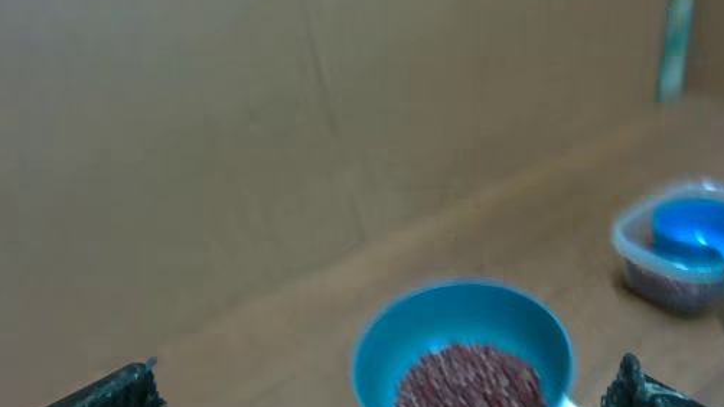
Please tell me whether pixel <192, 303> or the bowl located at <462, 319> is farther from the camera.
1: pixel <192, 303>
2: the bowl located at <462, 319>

1

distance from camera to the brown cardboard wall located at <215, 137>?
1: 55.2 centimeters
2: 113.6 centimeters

1

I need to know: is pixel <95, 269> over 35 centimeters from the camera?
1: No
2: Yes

2

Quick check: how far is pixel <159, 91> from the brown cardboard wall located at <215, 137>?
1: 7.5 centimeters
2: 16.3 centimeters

1

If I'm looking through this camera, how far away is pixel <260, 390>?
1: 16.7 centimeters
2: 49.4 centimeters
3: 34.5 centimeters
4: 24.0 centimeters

2

